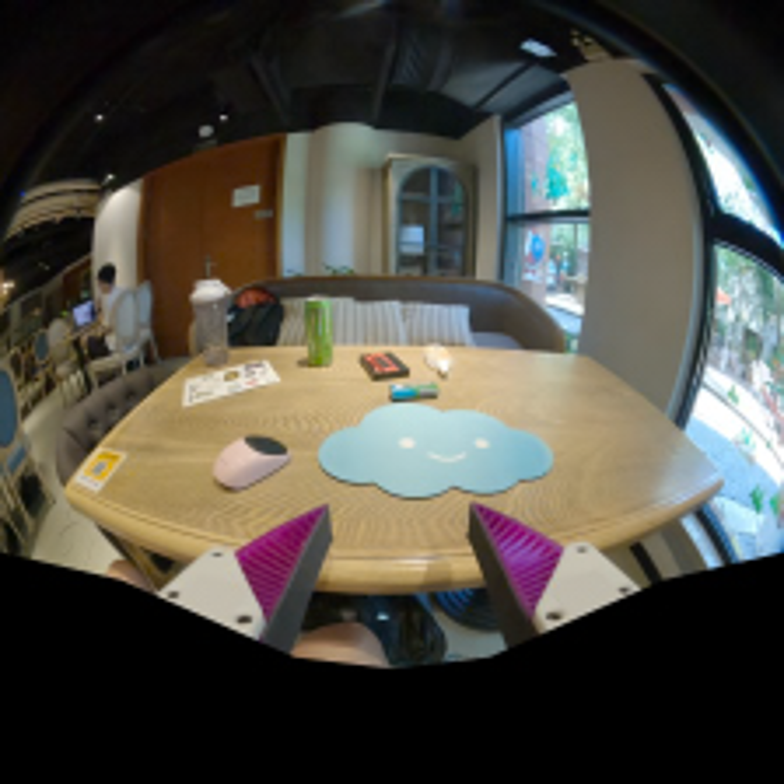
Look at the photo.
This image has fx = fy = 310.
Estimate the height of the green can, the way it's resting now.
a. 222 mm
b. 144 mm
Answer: b. 144 mm
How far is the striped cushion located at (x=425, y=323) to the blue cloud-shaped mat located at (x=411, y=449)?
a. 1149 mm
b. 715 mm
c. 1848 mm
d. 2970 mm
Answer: a. 1149 mm
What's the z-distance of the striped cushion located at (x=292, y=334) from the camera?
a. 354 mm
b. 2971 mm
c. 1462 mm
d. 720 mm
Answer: c. 1462 mm
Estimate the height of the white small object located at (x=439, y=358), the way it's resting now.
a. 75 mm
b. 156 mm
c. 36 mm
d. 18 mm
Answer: d. 18 mm
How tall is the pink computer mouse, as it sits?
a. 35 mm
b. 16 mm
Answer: a. 35 mm
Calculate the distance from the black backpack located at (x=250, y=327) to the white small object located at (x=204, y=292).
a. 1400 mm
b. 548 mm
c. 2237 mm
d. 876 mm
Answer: d. 876 mm
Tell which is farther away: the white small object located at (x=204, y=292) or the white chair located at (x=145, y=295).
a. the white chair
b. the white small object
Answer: a. the white chair
